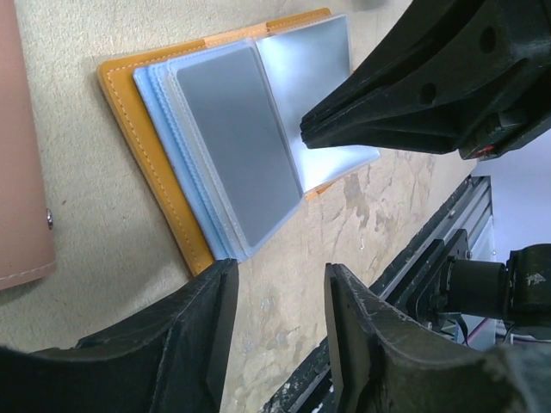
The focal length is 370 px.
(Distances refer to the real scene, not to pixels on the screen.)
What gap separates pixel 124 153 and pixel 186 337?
8.9cm

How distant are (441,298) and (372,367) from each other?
1.211 ft

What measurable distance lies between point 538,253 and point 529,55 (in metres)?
0.327

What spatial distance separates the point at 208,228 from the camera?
0.168m

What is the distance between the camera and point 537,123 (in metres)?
0.138

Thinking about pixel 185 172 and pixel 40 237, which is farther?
pixel 185 172

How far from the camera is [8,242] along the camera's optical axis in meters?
0.104

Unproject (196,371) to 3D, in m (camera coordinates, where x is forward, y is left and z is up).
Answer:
(0.098, 0.020, -0.043)

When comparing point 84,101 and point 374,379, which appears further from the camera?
point 84,101

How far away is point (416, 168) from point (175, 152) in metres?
0.300

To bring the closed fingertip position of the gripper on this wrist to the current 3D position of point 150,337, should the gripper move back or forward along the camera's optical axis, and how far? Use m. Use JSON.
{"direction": "back", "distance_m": 0.073}

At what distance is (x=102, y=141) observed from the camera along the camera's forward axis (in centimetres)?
14.3

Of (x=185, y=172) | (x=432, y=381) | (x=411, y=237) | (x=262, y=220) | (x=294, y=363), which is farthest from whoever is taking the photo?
(x=411, y=237)

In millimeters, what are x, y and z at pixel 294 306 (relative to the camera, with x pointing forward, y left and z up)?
(231, -12, -62)

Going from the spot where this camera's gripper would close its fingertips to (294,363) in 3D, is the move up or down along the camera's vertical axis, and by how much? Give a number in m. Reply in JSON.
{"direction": "down", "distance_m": 0.073}

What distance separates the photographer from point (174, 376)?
0.080m

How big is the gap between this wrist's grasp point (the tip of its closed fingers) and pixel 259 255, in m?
0.060

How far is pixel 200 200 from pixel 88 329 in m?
0.064

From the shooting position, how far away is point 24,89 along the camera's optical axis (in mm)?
111

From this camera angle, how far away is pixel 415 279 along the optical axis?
1.241 ft

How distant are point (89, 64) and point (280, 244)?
5.14 inches

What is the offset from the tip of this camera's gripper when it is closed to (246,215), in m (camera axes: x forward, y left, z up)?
(0.032, 0.016, 0.021)

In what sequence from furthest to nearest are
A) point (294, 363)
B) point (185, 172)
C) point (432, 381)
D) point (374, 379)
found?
point (294, 363)
point (185, 172)
point (374, 379)
point (432, 381)

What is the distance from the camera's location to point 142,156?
0.147m

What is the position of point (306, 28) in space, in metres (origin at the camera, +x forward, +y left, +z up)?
(0.206, -0.018, 0.099)

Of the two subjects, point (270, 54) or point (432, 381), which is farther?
point (270, 54)

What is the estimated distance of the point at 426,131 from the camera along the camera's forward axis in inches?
6.98
